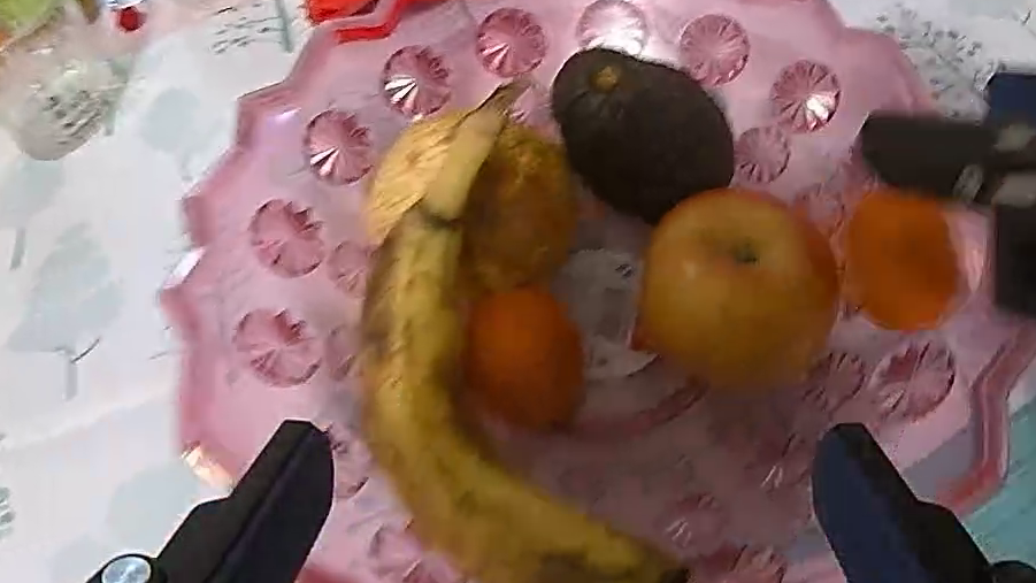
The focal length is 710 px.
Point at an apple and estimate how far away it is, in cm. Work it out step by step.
Position in the image: (737, 298)
Edges: (727, 387), (753, 191)
Apparent size = sqrt((753 - 727)**2 + (387 - 191)**2) = 198 px
True size ~ 6.1 cm
Distance from the camera = focal length * true size / apparent size = 710 * 6.1 / 198 = 21.9 cm
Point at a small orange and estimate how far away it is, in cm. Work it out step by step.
Position in the image: (526, 376)
Edges: (524, 286), (524, 427)
Apparent size = 427 - 286 = 141 px
True size ~ 4.4 cm
Distance from the camera = focal length * true size / apparent size = 710 * 4.4 / 141 = 22.2 cm
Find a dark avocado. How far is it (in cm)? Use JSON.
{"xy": [647, 137], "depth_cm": 22.3}
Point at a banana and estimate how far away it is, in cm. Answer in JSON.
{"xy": [520, 542], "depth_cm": 15.3}
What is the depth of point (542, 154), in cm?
23.3
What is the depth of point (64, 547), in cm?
21.4
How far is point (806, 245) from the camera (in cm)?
20.9
